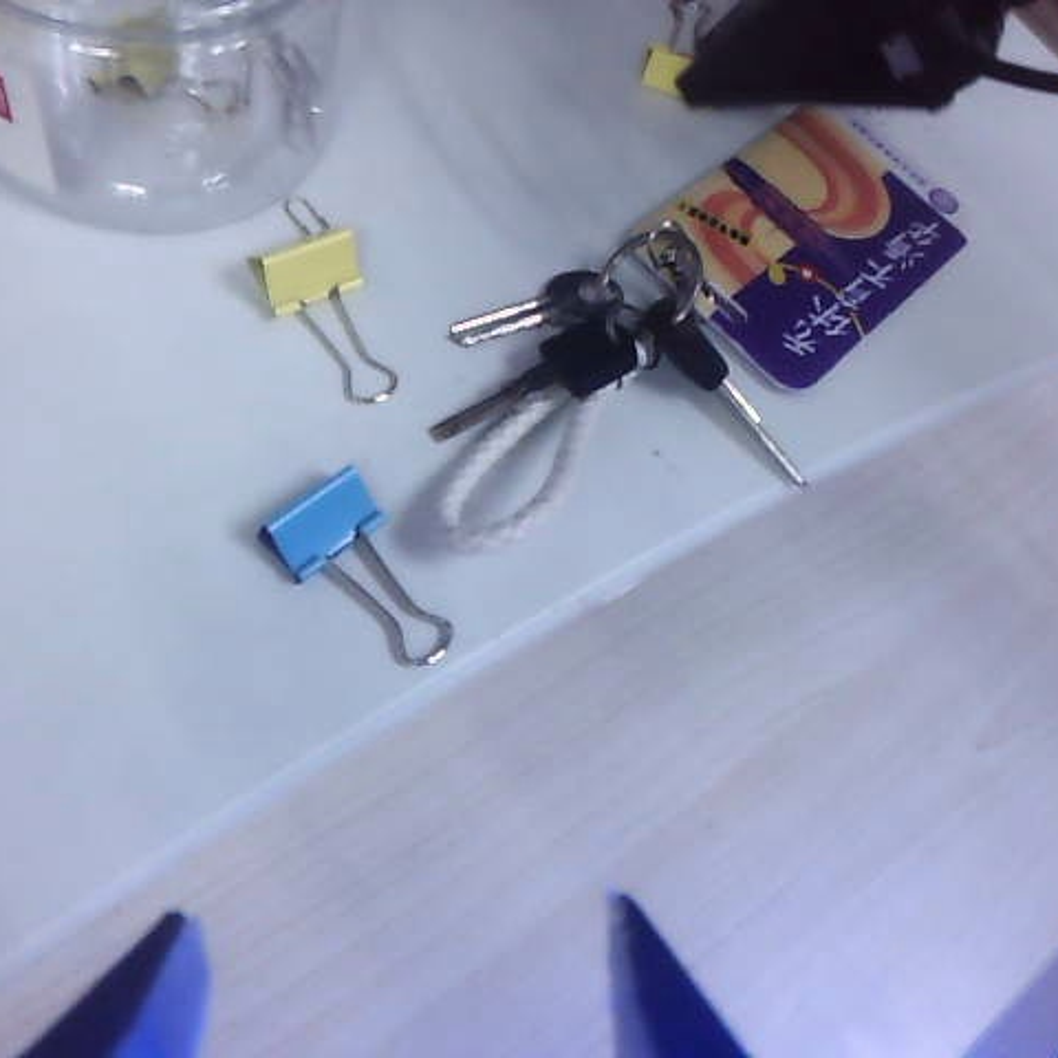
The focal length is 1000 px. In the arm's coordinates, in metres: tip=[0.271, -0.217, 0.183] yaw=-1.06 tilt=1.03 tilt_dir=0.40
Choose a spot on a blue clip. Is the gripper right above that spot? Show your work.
Blue clip: at (318, 523)
Going straight down, the gripper lands at: (316, 1032)
Error right in the image: about -0.015 m
Error up in the image: about 0.099 m
Image right, in the arm's axes = (cos(yaw), sin(yaw)) = (cos(-1.06), sin(-1.06)) = (0.489, -0.872)
Image up, in the arm's axes = (-sin(yaw), cos(yaw)) = (0.872, 0.489)
Move = error right * image right + error up * image up = -0.015 * (0.489, -0.872) + 0.099 * (0.872, 0.489) = (0.079, 0.061) m
New position = tip + move = (0.271, -0.217) + (0.079, 0.061) = (0.350, -0.156) m
Distance to move = sqrt(0.079^2 + 0.061^2) = 0.100 m
Lined up (within 0.02 m)? 0.100 >= 0.02, so no
